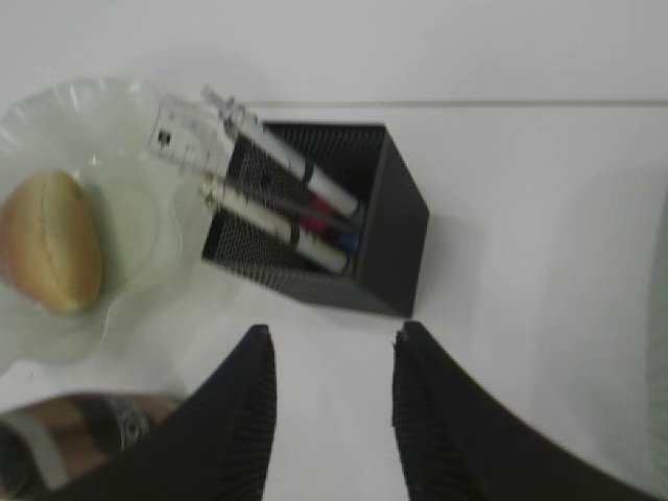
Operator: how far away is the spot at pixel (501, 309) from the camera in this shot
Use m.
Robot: 0.276 m
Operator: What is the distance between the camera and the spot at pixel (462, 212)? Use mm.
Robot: 301 mm
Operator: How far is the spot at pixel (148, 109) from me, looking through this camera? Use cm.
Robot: 36.2 cm
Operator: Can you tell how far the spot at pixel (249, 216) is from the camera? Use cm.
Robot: 23.1 cm
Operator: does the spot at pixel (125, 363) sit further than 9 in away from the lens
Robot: yes
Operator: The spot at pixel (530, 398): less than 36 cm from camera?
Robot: yes
